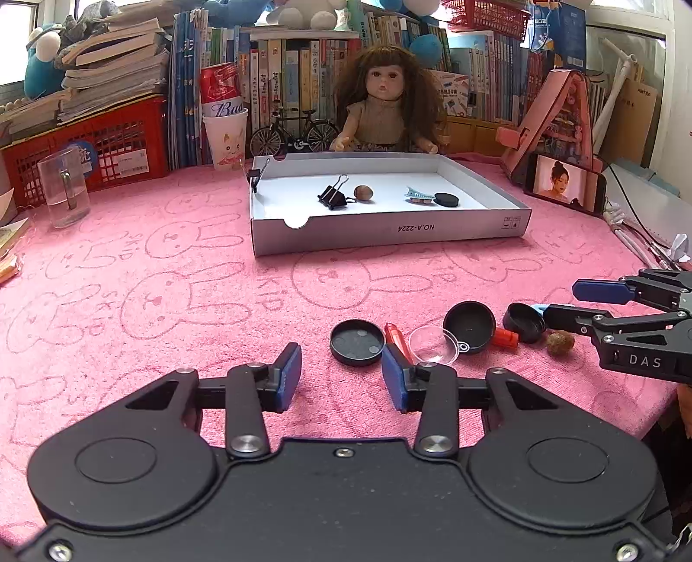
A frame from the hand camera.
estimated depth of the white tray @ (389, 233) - 28.9 centimeters
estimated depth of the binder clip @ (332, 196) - 35.8 centimeters
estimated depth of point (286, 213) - 33.7 centimeters
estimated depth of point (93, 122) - 38.6 centimeters
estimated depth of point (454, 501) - 4.3 centimeters
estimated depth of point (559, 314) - 18.8 centimeters
